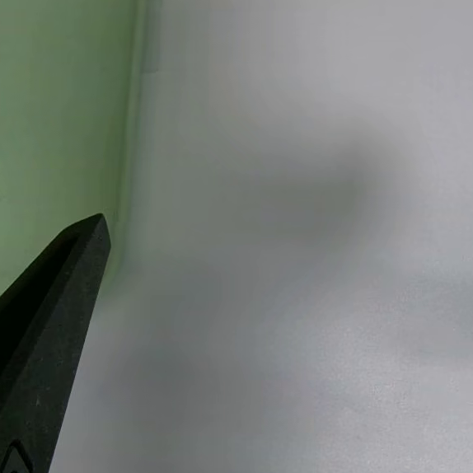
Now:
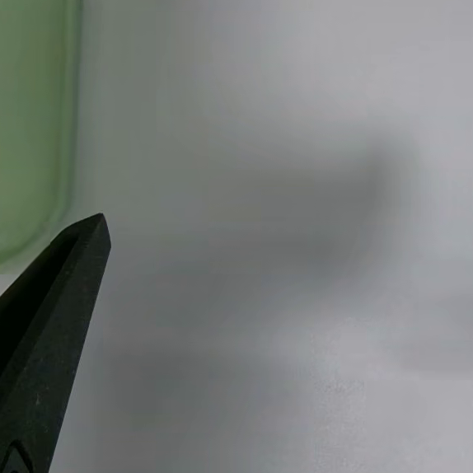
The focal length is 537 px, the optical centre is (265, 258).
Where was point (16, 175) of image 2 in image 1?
hidden
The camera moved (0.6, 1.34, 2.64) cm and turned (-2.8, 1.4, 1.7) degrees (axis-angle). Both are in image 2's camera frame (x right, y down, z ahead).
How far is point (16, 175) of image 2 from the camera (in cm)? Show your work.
Same point in image 1: hidden, so can't triangulate
Depth by eye ≈ 20.4 cm
